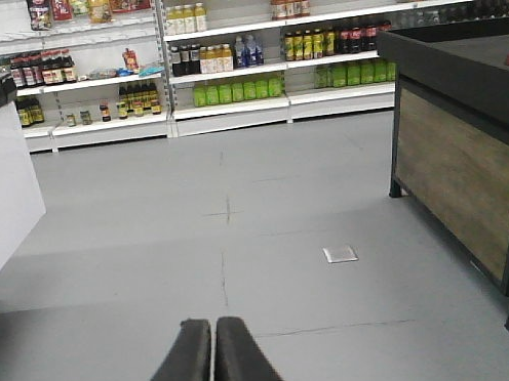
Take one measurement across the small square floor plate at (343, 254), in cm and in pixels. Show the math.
Real size ≈ 11.6 cm
Edges: (326, 256), (355, 253)
Size in the image = sqrt((355 - 326)^2 + (256 - 253)^2) = 29 px
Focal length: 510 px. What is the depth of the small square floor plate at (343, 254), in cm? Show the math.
Depth = focal length * real size / size in the image = 510 * 11.6 / 29 = 204.0 cm
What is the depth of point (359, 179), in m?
2.700
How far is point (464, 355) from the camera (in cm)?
143.0
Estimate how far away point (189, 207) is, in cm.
265.3
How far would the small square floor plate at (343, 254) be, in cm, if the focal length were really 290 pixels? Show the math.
Depth = focal length * real size / size in the image = 290 * 11.6 / 29 = 116.0 cm
